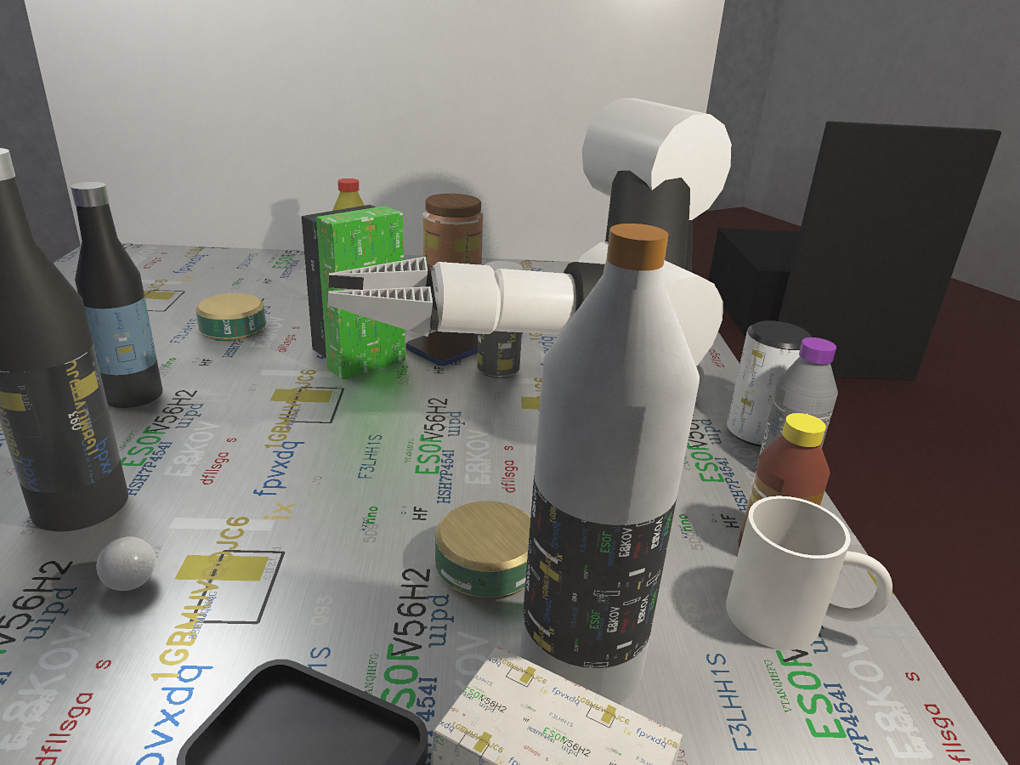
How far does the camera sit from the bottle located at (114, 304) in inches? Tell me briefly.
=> Maybe 29.2 inches.
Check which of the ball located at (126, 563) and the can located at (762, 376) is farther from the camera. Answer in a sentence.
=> That's the can.
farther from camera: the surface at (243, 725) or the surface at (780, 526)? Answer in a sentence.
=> The surface at (780, 526) is farther.
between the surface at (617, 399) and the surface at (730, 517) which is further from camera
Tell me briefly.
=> Farther: the surface at (730, 517)
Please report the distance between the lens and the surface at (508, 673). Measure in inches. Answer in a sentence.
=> It's about 17.5 inches away.
